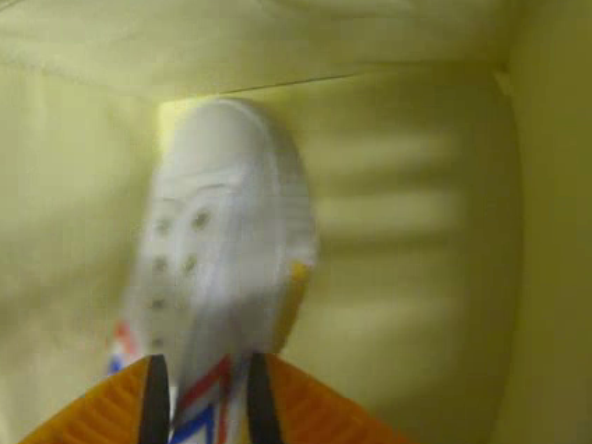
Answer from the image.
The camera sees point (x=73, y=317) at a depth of 18.5 cm.
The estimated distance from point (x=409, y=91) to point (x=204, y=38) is 11.5 cm.
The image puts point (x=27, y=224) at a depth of 15.9 cm.
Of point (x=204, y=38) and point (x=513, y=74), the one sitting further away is point (x=513, y=74).
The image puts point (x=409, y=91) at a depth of 22.4 cm.
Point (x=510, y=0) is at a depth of 13.7 cm.
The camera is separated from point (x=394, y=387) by 25.1 cm.
